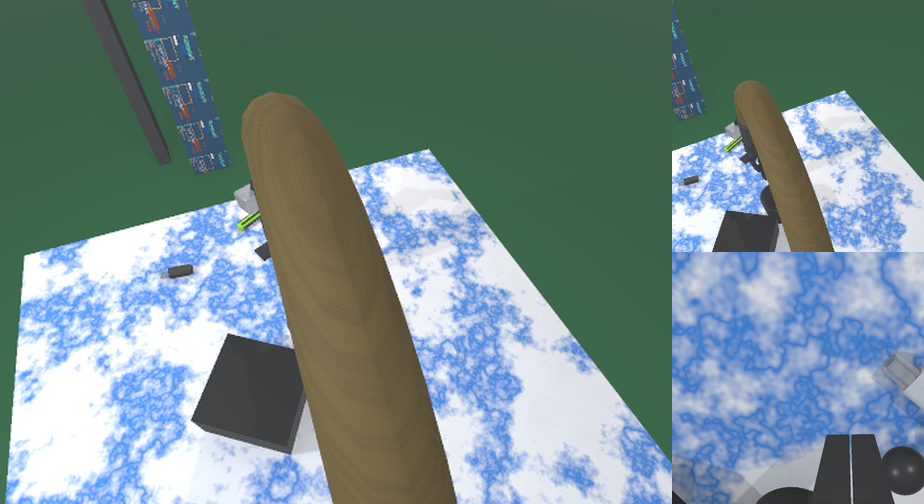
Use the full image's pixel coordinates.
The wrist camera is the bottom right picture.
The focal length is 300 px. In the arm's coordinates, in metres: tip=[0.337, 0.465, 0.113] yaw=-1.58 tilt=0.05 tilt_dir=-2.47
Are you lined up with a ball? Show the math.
Ball: pixel (905, 470)
Going straight down, the gripper lands at: (847, 409)
Error right in the picture ≈ 0.027 m
Error up in the picture ≈ -0.024 m
Picture right, in the arm's axes = (cos(yaw), sin(yaw)) = (cos(-1.58), sin(-1.58)) = (-0.009, -1.000)
Picture up, in the arm's axes = (-sin(yaw), cos(yaw)) = (1.000, -0.009)
Move = error right · picture right + error up · picture up = 0.027 · (-0.009, -1.000) + (-0.024) · (1.000, -0.009) = (-0.024, -0.027) m
New position = tip + move = (0.337, 0.465) + (-0.024, -0.027) = (0.313, 0.438) m
Distance to move = √((-0.024)² + (-0.027)²) = 0.036 m
Lined up (within 0.02 m)? 0.036 ≥ 0.02, so no
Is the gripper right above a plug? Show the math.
Plug: pixel (921, 387)
Going straight down, the gripper lands at: (847, 409)
Error right in the picture ≈ 0.036 m
Error up in the picture ≈ 0.015 m
Picture right, in the arm's axes = (cos(yaw), sin(yaw)) = (cos(-1.58), sin(-1.58)) = (-0.009, -1.000)
Picture up, in the arm's axes = (-sin(yaw), cos(yaw)) = (1.000, -0.009)
Move = error right · picture right + error up · picture up = 0.036 · (-0.009, -1.000) + 0.015 · (1.000, -0.009) = (0.015, -0.036) m
New position = tip + move = (0.337, 0.465) + (0.015, -0.036) = (0.352, 0.429) m
Distance to move = √(0.015² + (-0.036)²) = 0.039 m
Lined up (within 0.02 m)? 0.039 ≥ 0.02, so no
